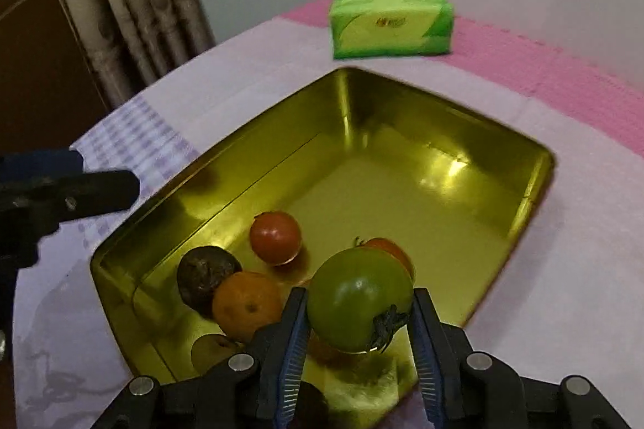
If a robot cleared objects in order of distance from the camera, farthest first, would the green tissue pack be cleared before the green tomato at <355, 287>? Answer: yes
In a largest-first ranking, would it be wrong to place the green tomato at <355, 287> behind the green tissue pack? Answer: no
A curtain is lowered over the photo from its top edge. Which of the green tissue pack or the green tomato at <355, 287> gets covered first? Answer: the green tissue pack
To spot the cloth at <603, 292> near the end of an edge-to-edge sweep of the photo, should the sweep begin at the right or left edge? Answer: left
